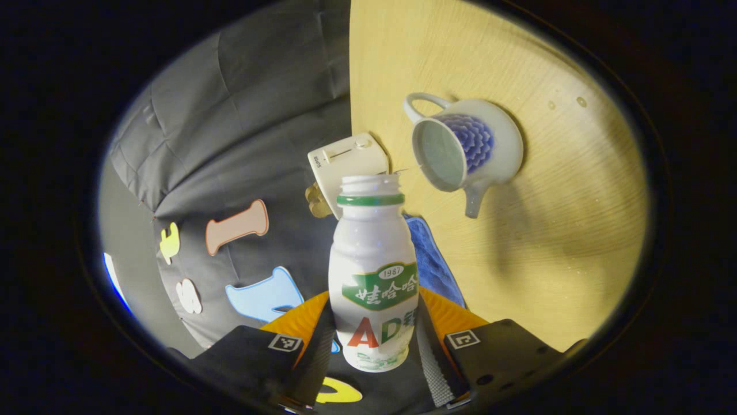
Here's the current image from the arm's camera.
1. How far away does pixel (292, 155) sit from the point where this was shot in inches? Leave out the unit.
26.5
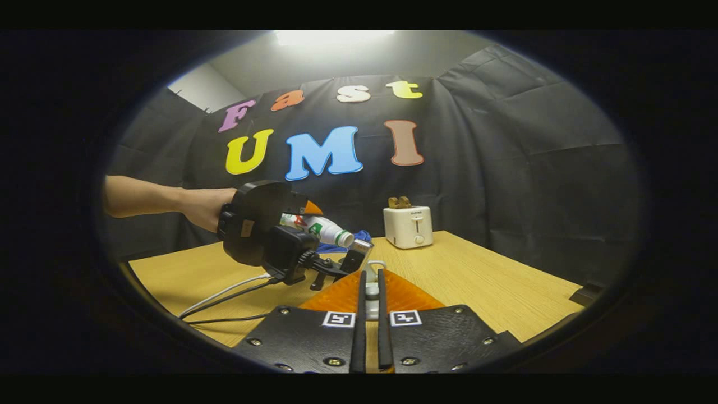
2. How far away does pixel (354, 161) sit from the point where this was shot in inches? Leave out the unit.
30.4
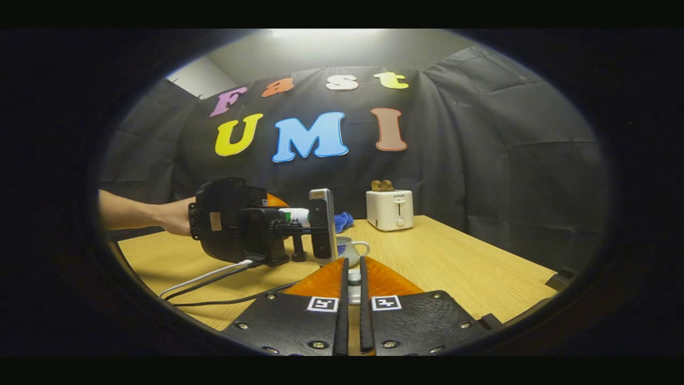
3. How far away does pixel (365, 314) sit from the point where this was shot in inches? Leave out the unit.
2.4
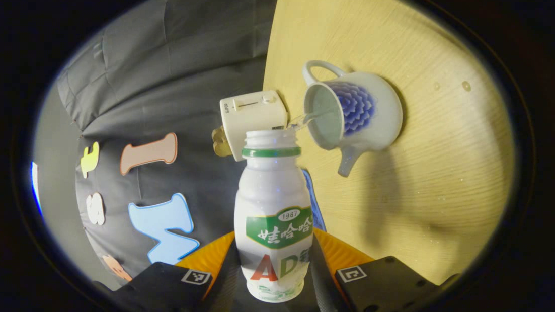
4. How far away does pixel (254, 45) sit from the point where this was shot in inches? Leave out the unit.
22.1
